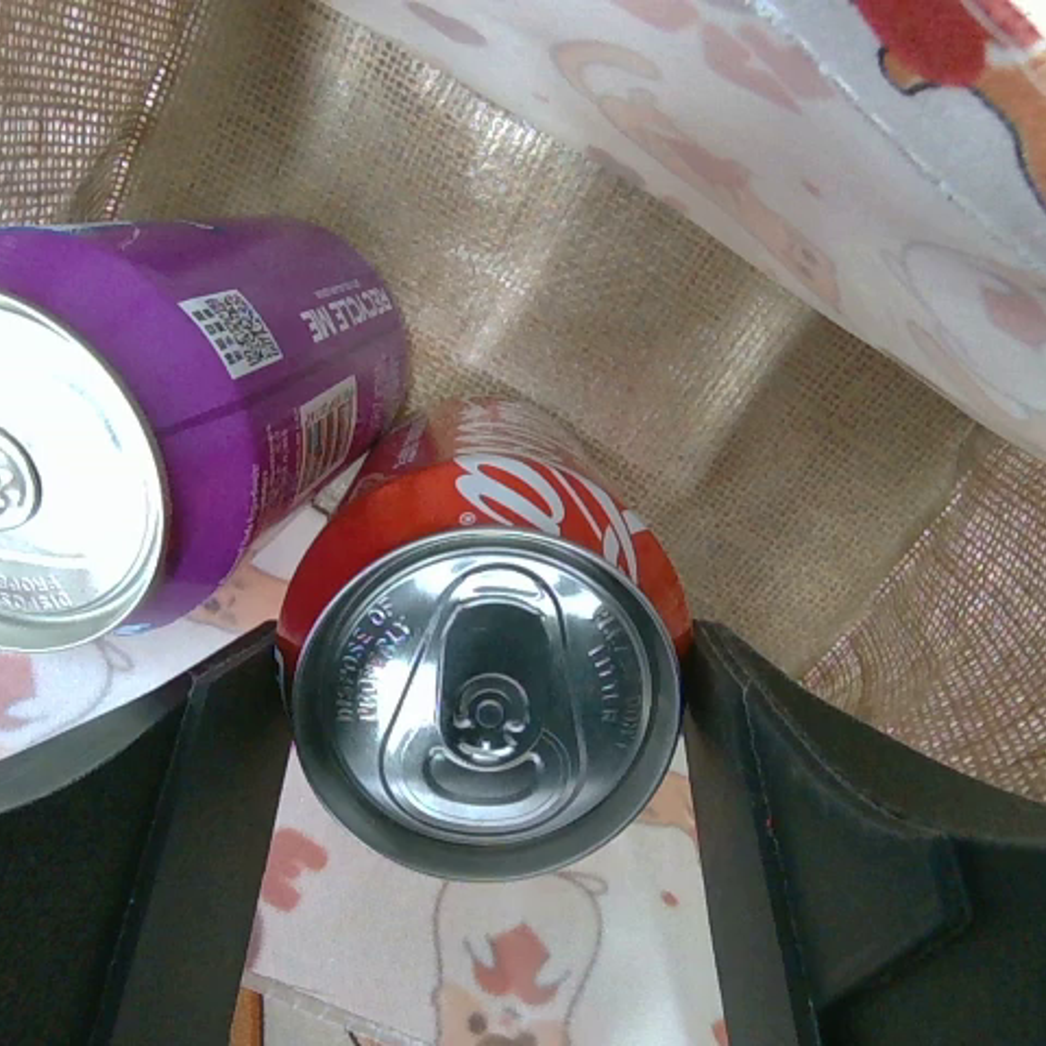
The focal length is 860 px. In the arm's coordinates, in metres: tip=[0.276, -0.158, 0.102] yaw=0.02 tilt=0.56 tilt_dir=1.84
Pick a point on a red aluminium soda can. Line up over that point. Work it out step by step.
Red aluminium soda can: pixel (487, 626)
Going straight down, the gripper lands at: (489, 640)
Offset right in the image ~ 0.005 m
Offset up in the image ~ 0.016 m
Image right, in the arm's axes = (cos(yaw), sin(yaw)) = (cos(0.02), sin(0.02)) = (1.000, 0.020)
Image up, in the arm's axes = (-sin(yaw), cos(yaw)) = (-0.020, 1.000)
Move = offset right * image right + offset up * image up = 0.005 * (1.000, 0.020) + 0.016 * (-0.020, 1.000) = (0.005, 0.016) m
New position = tip + move = (0.276, -0.158) + (0.005, 0.016) = (0.281, -0.142) m
Distance to move = sqrt(0.005**2 + 0.016**2) = 0.017 m
Lined up before the move (within 0.02 m)? 0.017 < 0.02, so yes
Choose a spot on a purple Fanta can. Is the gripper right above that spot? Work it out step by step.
Purple Fanta can: pixel (75, 412)
Going straight down, the gripper lands at: (489, 640)
Offset right in the image ~ -0.048 m
Offset up in the image ~ 0.045 m
Image right, in the arm's axes = (cos(yaw), sin(yaw)) = (cos(0.02), sin(0.02)) = (1.000, 0.020)
Image up, in the arm's axes = (-sin(yaw), cos(yaw)) = (-0.020, 1.000)
Move = offset right * image right + offset up * image up = -0.048 * (1.000, 0.020) + 0.045 * (-0.020, 1.000) = (-0.049, 0.044) m
New position = tip + move = (0.276, -0.158) + (-0.049, 0.044) = (0.227, -0.114) m
Distance to move = sqrt((-0.049)**2 + 0.044**2) = 0.066 m
Lined up (within 0.02 m)? 0.066 >= 0.02, so no
